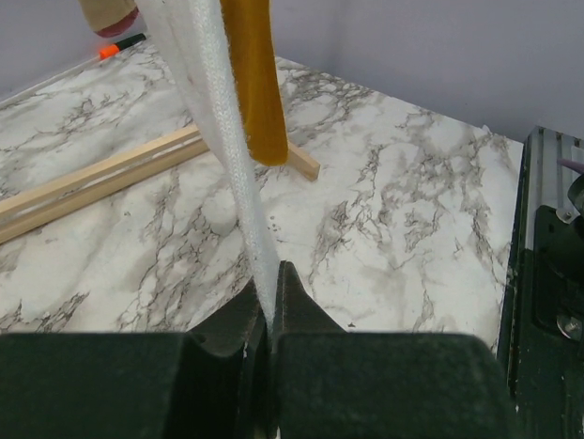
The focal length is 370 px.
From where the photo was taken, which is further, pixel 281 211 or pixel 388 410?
pixel 281 211

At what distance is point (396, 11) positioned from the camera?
0.614m

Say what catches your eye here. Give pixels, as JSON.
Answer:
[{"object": "yellow sock", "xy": [249, 78]}]

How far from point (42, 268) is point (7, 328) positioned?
6.4 centimetres

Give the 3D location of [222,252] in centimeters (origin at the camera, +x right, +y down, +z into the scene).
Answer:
(-7.5, 3.6, 40.2)

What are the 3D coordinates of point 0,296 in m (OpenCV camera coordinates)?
(-0.273, 0.072, 0.342)

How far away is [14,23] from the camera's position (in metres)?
0.526

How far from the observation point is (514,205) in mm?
506

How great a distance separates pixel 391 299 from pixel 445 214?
16.2 cm

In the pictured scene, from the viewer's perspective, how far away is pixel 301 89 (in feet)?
2.126

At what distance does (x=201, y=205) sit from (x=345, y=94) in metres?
0.354

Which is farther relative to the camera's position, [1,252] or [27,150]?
[27,150]

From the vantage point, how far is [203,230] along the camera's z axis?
419mm

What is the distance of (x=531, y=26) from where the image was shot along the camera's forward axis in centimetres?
54.7

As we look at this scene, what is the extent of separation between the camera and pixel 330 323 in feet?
0.282

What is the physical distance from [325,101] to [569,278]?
0.432m

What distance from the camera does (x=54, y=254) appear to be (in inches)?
14.88

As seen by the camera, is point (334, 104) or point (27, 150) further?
point (334, 104)
